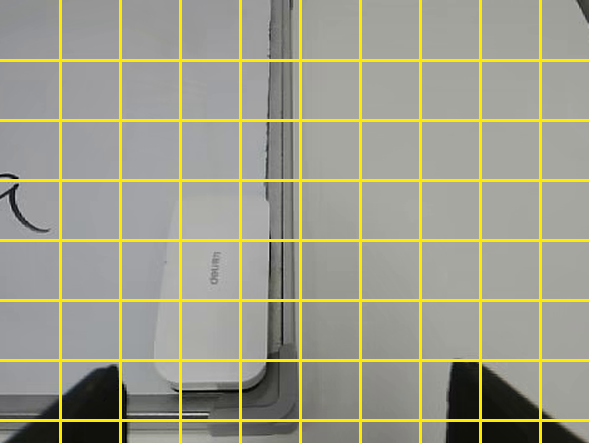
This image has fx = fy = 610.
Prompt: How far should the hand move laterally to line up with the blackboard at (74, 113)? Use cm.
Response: 15.0 to the left

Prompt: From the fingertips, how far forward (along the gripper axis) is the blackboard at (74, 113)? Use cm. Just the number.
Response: 37.9

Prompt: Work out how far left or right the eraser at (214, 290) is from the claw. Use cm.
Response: 3.5 to the left

